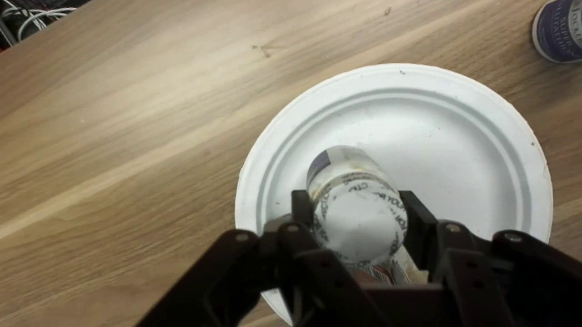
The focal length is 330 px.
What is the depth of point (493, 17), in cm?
22.6
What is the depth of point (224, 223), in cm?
26.7
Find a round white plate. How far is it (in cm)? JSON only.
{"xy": [447, 136], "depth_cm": 23.8}
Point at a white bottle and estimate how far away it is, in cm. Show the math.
Position in the image: (360, 220)
Opposite edges: (314, 211), (400, 199)
Apparent span = sqrt((400 - 314)**2 + (211 - 199)**2) = 87 px
Physical span ~ 3.6 cm
Distance from the camera = focal length * physical span / apparent span = 330 * 3.6 / 87 = 13.7 cm
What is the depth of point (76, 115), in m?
0.263
